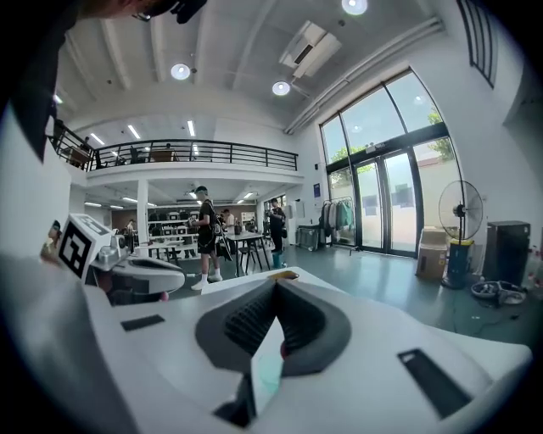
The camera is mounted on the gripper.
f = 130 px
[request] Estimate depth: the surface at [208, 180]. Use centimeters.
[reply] approx. 386 cm
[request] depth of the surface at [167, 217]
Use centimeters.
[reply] approx. 321 cm
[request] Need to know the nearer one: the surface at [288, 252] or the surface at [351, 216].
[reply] the surface at [351, 216]
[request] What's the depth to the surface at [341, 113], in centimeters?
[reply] approx. 347 cm
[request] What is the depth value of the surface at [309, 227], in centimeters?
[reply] approx. 437 cm
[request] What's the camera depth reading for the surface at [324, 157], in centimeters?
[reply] approx. 433 cm
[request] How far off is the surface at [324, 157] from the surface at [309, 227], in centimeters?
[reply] approx. 266 cm
